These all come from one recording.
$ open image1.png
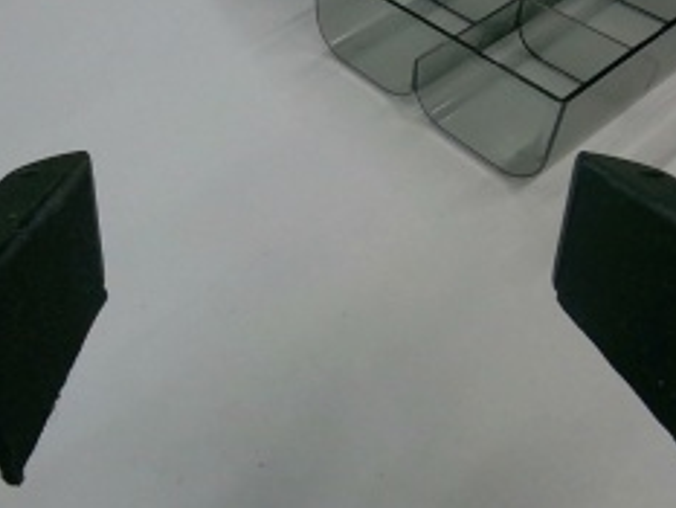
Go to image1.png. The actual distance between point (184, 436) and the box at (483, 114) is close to 148 mm.
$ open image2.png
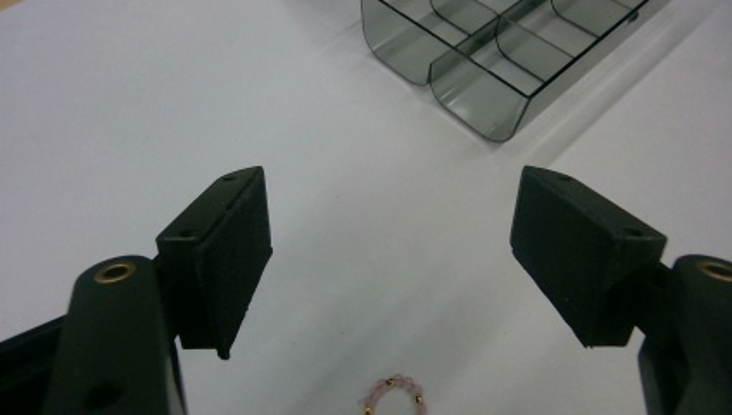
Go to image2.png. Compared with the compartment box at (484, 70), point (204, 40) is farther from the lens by 94 mm.
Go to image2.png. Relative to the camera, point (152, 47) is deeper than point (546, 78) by 47 mm.
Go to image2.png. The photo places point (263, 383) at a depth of 164 mm.
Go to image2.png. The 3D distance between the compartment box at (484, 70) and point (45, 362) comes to 188 mm.
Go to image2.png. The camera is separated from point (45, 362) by 62 mm.
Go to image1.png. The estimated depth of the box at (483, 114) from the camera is 228 mm.
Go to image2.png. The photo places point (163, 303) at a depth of 66 mm.
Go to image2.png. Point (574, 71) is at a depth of 197 mm.
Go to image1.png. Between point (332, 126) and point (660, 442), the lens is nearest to point (660, 442).
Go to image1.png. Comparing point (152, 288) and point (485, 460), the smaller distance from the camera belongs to point (485, 460).
